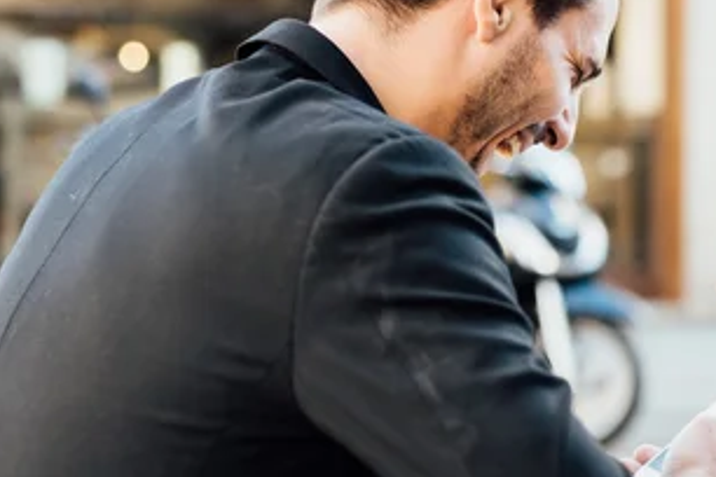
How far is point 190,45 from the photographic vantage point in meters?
13.0

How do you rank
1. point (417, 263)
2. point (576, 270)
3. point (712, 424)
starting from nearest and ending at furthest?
point (417, 263) < point (712, 424) < point (576, 270)

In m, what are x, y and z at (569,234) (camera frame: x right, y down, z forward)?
(0.85, -0.01, 6.92)

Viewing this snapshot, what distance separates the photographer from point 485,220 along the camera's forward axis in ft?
4.35

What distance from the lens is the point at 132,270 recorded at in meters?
1.38

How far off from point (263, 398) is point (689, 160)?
38.8ft

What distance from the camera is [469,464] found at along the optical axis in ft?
4.02

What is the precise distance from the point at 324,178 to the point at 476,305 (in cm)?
15

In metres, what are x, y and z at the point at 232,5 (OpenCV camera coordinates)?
(-0.93, -1.74, 13.08)

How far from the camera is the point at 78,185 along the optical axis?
5.02ft

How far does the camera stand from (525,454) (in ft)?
4.02

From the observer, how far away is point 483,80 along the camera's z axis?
157cm

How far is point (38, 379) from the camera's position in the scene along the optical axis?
141 centimetres

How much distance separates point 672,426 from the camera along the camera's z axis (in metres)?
7.52

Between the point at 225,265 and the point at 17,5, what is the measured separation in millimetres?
11470

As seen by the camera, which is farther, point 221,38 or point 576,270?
point 221,38

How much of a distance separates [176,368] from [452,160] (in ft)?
0.87

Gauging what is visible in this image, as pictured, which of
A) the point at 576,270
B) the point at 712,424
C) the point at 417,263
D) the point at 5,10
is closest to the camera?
the point at 417,263

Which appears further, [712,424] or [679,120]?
[679,120]

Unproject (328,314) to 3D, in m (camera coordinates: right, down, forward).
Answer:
(-0.02, 0.05, 1.26)

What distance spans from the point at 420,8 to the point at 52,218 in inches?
14.6

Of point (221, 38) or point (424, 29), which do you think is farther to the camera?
point (221, 38)

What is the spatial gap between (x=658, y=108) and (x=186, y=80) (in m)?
11.8
